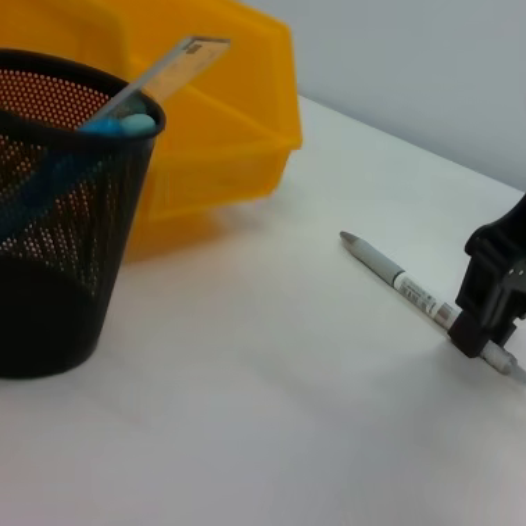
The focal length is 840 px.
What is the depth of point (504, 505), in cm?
34.6
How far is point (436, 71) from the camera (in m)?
0.814
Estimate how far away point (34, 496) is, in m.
0.274
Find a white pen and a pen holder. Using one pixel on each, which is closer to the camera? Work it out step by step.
White pen: pixel (442, 312), depth ≈ 47.8 cm
Pen holder: pixel (32, 197), depth ≈ 29.5 cm
Depths: 29.5 < 47.8
Closer: pen holder
